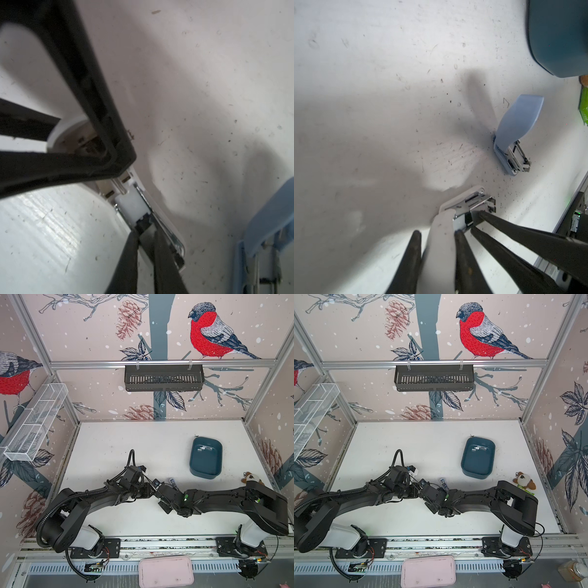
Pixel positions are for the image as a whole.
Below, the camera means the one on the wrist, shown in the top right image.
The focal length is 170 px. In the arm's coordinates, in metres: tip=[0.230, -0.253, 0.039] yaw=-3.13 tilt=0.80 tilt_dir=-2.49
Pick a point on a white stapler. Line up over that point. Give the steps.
White stapler: at (440, 254)
Where the gripper would land: (409, 220)
Offset right in the image ≈ -0.013 m (measured in the arm's xy plane; from this camera angle, the point appears right of the landing spot)
Offset up in the image ≈ 0.007 m (measured in the arm's xy plane; from this camera angle, the point appears below the landing spot)
Image right, in the arm's axes = (cos(yaw), sin(yaw)) = (cos(-3.13), sin(-3.13)) = (-1.000, -0.012)
Image up, in the arm's axes = (-sin(yaw), cos(yaw)) = (0.012, -1.000)
Move = offset right × image right + offset up × image up = -0.013 × (-1.000, -0.012) + 0.007 × (0.012, -1.000) = (0.013, -0.007) m
Target = tip + move = (0.230, -0.253) + (0.013, -0.007) = (0.243, -0.260) m
Distance to move = √(0.013² + (-0.007)²) = 0.015 m
Lined up before the move (within 0.02 m)? 0.015 < 0.02, so yes
